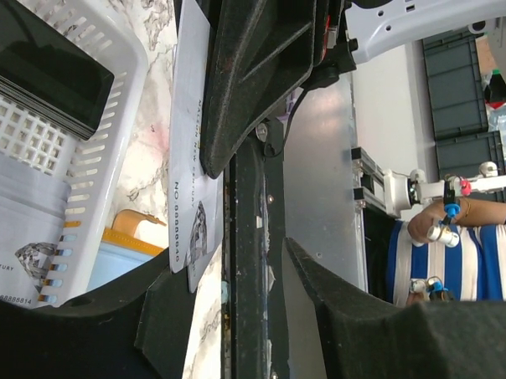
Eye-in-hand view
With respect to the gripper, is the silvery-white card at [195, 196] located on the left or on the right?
Pretty sure it's left.
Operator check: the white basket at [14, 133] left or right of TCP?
Hmm, left.
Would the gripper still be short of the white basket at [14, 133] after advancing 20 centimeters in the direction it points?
no
